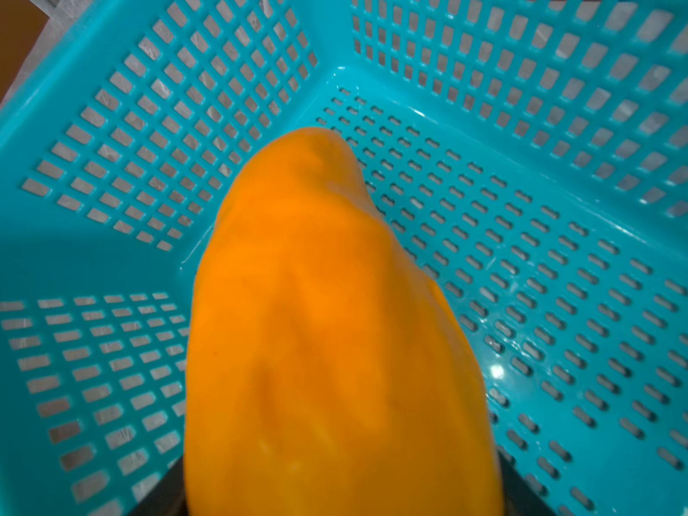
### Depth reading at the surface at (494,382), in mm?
Its depth is about 146 millimeters.

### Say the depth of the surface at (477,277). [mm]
The camera is 159 millimeters from the surface at (477,277).

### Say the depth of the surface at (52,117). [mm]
Looks like 130 millimeters.

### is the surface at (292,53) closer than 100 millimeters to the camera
No.

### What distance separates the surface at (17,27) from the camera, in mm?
The surface at (17,27) sits about 359 millimeters away.

